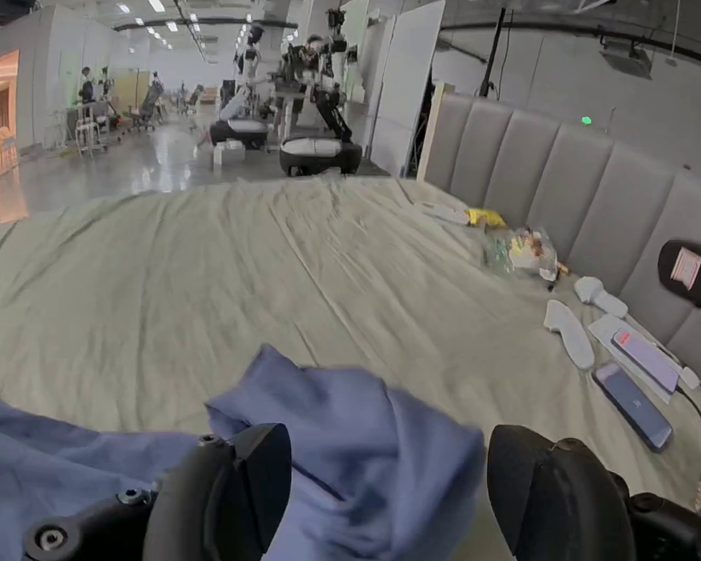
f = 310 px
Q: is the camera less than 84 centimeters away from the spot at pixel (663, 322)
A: Yes
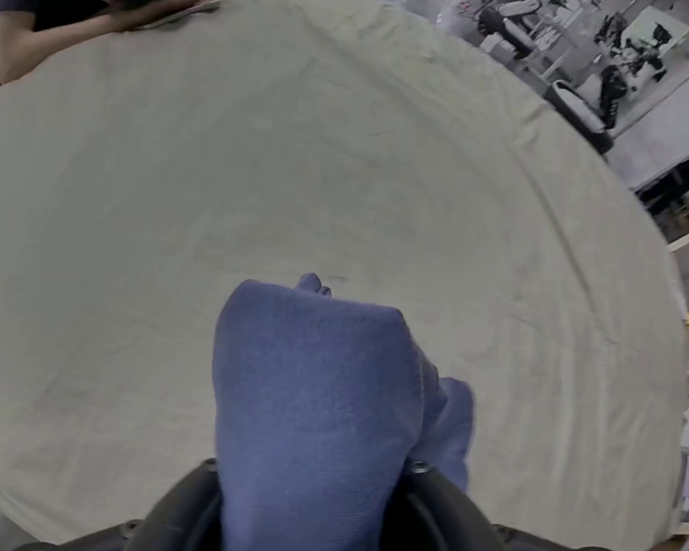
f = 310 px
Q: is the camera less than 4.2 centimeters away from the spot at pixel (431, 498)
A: No
